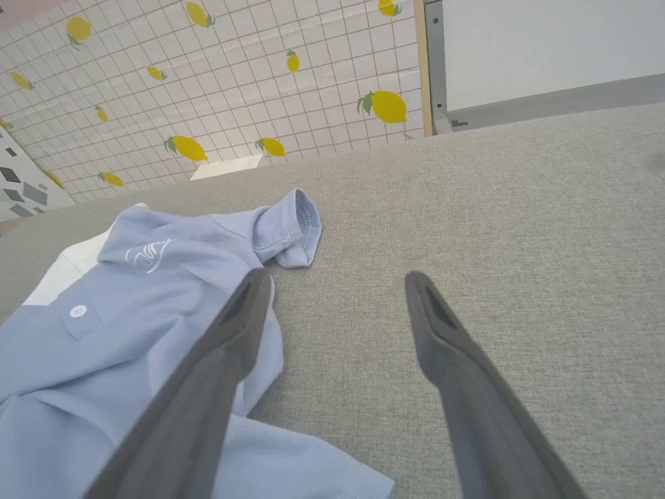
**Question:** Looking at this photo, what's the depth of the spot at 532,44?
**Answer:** 857 mm

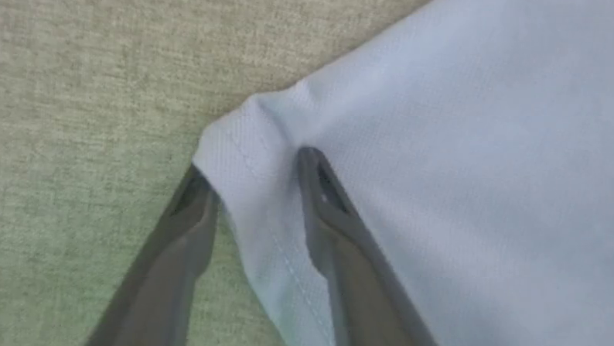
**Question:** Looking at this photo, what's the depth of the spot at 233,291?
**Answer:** 108 mm

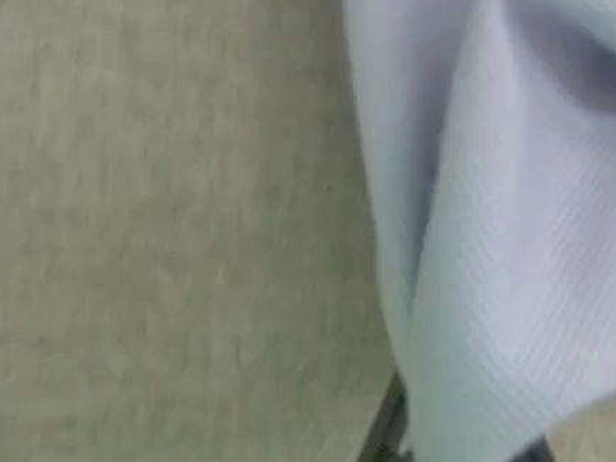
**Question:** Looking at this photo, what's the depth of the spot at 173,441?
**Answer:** 127 mm

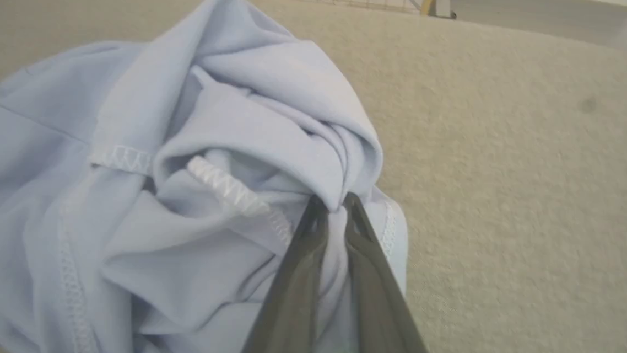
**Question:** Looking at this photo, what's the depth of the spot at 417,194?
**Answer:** 177 mm

